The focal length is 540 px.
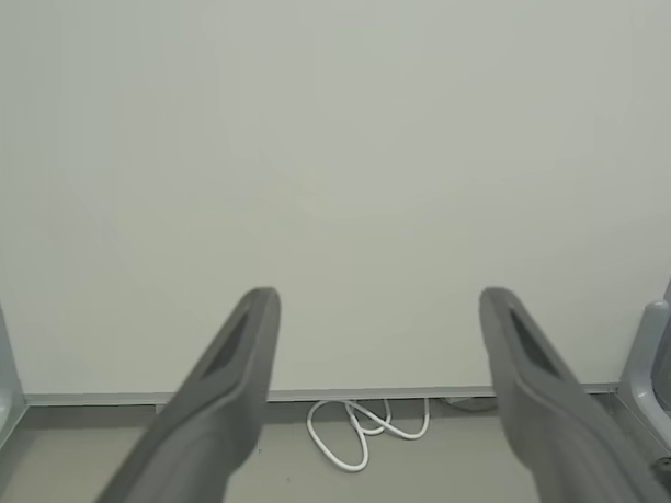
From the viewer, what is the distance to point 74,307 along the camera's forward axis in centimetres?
73.7

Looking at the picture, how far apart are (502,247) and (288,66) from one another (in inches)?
14.46

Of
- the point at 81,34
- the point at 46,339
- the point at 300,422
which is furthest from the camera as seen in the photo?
the point at 300,422

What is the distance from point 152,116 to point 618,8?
562mm

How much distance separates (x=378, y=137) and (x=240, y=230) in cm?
21.2

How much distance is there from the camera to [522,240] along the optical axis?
72.5 centimetres

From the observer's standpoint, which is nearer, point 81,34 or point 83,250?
point 81,34

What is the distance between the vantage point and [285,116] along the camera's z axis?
0.645 m

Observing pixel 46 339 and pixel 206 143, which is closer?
pixel 206 143

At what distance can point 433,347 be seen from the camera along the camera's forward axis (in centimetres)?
79.4

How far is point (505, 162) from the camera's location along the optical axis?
67.8cm

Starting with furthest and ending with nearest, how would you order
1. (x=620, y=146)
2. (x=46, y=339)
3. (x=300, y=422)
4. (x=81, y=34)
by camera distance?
(x=300, y=422) → (x=46, y=339) → (x=620, y=146) → (x=81, y=34)

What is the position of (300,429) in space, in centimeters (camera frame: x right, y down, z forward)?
(-5.2, 28.0, 84.6)

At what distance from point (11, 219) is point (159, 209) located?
17.4 centimetres

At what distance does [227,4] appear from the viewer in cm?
59.5

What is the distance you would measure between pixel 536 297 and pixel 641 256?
169mm

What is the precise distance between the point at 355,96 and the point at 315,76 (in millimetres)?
52

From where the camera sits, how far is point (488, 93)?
64.2 cm

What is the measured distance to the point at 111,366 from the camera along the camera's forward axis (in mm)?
779

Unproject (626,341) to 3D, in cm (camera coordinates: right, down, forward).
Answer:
(47.1, 14.5, 81.0)

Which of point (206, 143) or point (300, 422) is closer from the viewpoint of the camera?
point (206, 143)

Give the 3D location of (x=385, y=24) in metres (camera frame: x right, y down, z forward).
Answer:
(0.058, -0.257, 0.607)

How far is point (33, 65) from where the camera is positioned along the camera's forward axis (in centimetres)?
61.4
